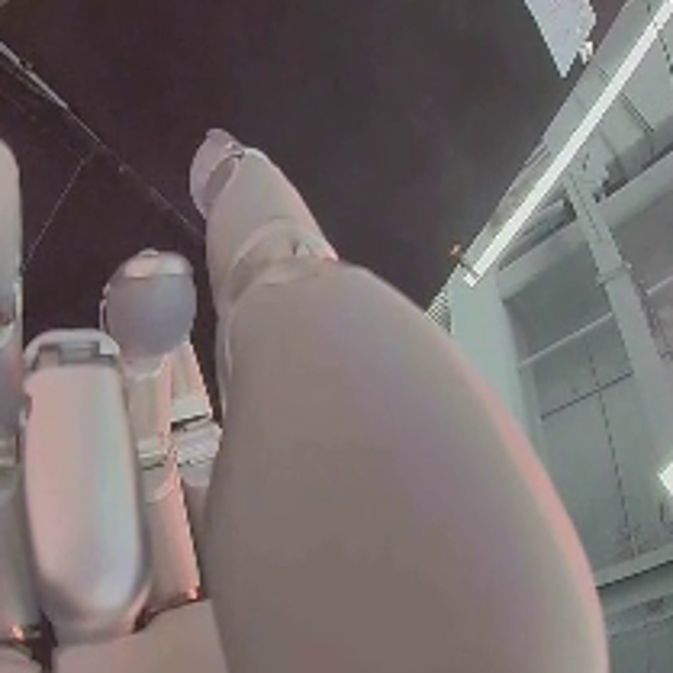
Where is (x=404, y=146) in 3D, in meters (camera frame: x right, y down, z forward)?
(0.181, -0.392, 1.086)

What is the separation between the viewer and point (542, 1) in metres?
1.016

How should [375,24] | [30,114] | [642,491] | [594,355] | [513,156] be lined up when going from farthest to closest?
[594,355] > [642,491] > [513,156] > [375,24] > [30,114]

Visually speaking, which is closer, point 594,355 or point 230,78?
point 230,78

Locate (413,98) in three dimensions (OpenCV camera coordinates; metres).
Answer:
(0.204, -0.480, 1.039)

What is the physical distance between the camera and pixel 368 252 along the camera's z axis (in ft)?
3.873

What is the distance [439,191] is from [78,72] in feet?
3.087

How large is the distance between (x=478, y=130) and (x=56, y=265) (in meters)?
1.076

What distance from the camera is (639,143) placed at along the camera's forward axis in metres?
2.661

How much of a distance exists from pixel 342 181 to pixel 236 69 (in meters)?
0.345

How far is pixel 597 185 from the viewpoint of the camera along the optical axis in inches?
108.76

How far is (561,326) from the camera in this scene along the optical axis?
2.812m

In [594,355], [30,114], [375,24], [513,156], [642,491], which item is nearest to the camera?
[30,114]

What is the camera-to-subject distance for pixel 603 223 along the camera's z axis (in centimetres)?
248.4

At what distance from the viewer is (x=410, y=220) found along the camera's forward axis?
46.56 inches

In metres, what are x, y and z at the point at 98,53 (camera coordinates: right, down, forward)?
(-0.501, -0.496, 0.769)

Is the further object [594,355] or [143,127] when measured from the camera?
[594,355]

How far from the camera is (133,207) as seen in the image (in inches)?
35.87

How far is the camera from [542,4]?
1.022 m

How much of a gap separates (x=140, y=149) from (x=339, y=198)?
0.501m

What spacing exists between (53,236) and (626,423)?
9.664ft

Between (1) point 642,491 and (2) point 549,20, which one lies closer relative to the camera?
(2) point 549,20

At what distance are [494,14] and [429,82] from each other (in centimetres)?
24.5
